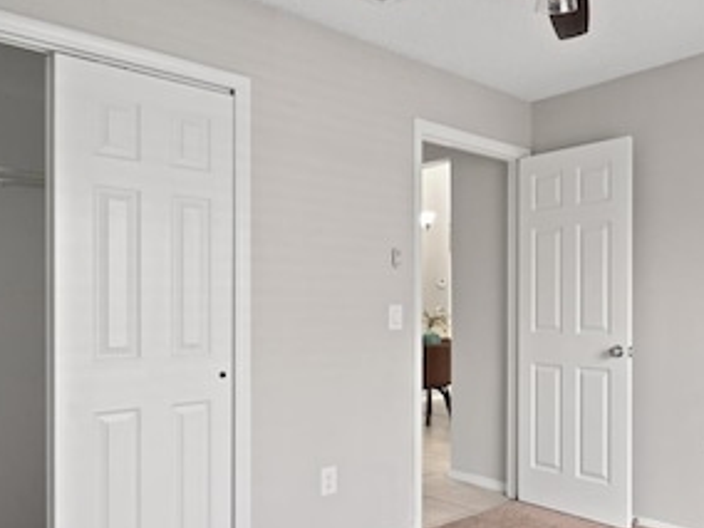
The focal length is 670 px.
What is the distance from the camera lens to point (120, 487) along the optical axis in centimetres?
276

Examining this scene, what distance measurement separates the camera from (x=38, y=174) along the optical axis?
10.7 feet

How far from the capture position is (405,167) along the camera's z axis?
11.6 ft

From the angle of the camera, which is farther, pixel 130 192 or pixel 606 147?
pixel 606 147

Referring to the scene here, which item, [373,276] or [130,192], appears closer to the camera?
[130,192]

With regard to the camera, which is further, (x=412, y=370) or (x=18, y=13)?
(x=412, y=370)

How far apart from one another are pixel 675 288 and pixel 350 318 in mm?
1675

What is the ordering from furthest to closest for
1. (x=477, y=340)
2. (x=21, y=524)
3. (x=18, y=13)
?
(x=477, y=340)
(x=21, y=524)
(x=18, y=13)

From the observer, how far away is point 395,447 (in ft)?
11.3

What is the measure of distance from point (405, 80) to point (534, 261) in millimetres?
1266

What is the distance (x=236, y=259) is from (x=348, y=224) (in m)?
0.58

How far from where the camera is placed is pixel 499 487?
4.17 metres

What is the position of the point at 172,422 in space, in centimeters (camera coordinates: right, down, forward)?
(-66, 63, 287)

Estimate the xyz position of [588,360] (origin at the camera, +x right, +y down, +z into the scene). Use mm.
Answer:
(1331, 541, 3562)

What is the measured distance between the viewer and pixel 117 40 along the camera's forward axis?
2.83 metres

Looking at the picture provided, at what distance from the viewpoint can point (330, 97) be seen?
3321 mm

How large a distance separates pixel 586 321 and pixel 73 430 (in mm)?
2452

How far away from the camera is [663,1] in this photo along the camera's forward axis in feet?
8.73

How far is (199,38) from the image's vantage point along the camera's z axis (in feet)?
9.88

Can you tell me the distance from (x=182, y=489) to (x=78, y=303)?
820 mm

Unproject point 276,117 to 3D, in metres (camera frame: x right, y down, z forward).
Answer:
(-0.28, -0.63, 3.16)

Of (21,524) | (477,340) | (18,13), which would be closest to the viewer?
(18,13)

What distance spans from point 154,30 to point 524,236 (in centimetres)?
217
